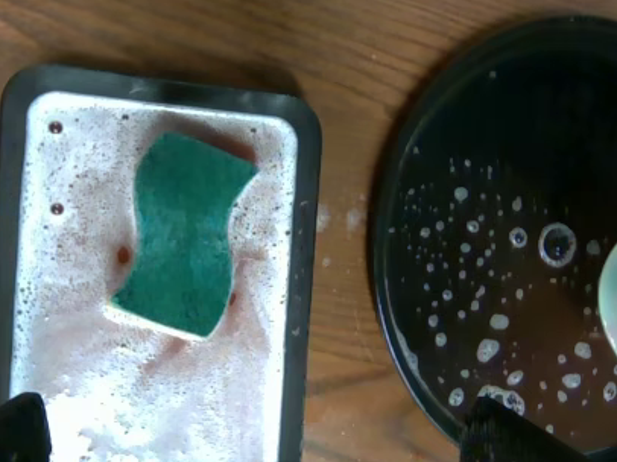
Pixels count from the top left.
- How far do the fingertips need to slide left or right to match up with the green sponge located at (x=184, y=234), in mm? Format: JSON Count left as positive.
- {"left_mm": 43}
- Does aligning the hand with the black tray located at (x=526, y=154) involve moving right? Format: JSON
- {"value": true}
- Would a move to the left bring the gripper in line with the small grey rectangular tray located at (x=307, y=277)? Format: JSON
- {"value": false}
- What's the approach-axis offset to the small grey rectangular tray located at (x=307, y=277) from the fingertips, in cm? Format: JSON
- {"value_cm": 22}
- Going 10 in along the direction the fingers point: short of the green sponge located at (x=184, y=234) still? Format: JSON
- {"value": false}
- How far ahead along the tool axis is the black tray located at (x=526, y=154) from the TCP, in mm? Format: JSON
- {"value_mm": 304}
